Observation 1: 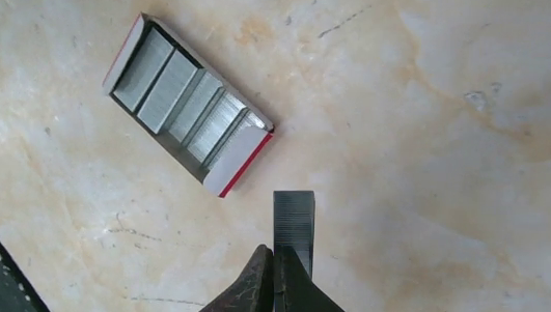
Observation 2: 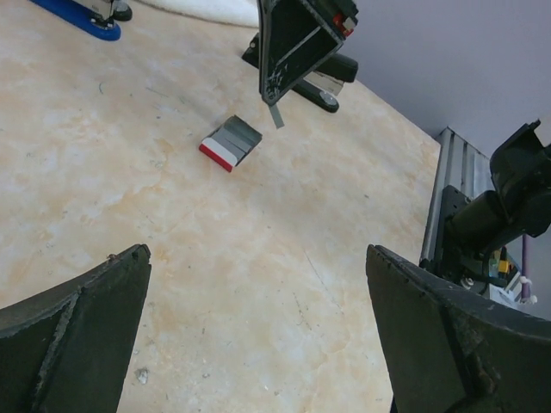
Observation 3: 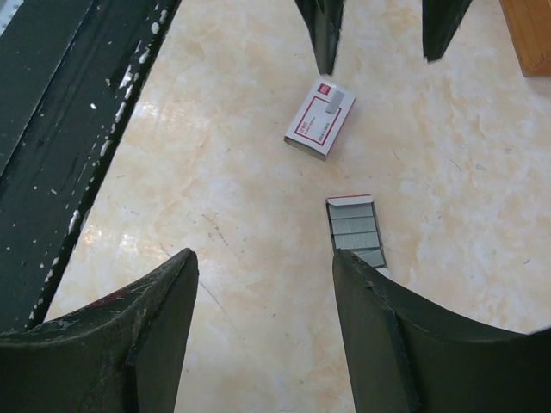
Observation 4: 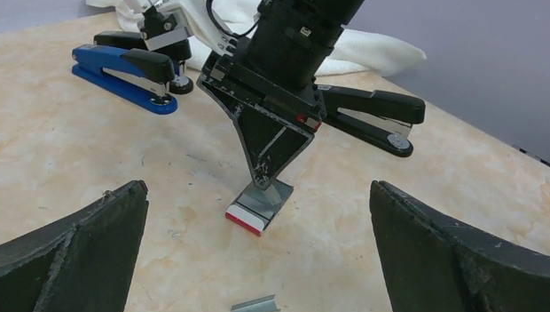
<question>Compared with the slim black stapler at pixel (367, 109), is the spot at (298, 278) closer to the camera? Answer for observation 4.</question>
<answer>Yes</answer>
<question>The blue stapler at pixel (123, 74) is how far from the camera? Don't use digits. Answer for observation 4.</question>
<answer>Forty-six centimetres</answer>
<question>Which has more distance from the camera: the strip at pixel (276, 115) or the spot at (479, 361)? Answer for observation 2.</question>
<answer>The strip at pixel (276, 115)</answer>
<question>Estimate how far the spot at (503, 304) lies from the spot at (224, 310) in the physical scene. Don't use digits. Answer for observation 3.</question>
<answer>Twenty-three centimetres</answer>
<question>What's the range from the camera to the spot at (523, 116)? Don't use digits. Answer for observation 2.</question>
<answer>Sixty-seven centimetres</answer>
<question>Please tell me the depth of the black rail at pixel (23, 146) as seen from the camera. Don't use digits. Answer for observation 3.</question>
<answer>Twenty-nine centimetres</answer>
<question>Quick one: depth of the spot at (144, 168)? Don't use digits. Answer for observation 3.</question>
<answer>Thirty centimetres</answer>
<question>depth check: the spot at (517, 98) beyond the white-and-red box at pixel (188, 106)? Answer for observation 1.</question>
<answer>No</answer>
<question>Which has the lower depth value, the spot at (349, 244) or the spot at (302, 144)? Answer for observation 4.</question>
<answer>The spot at (302, 144)</answer>
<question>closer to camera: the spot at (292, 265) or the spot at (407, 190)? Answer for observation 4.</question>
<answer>The spot at (292, 265)</answer>
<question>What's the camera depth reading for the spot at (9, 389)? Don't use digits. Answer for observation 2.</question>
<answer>Six centimetres</answer>
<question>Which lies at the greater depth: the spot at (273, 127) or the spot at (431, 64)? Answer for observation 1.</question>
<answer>The spot at (273, 127)</answer>
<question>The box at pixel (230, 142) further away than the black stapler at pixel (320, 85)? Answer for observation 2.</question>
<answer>No</answer>
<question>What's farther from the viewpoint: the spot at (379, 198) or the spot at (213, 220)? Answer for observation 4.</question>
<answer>The spot at (213, 220)</answer>
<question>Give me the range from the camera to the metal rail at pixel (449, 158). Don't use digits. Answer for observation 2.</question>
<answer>Sixty-three centimetres</answer>
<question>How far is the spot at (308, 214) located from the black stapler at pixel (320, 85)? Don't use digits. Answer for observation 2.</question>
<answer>Twenty-three centimetres</answer>
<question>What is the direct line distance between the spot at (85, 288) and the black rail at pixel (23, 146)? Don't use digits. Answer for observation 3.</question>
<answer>Twelve centimetres</answer>
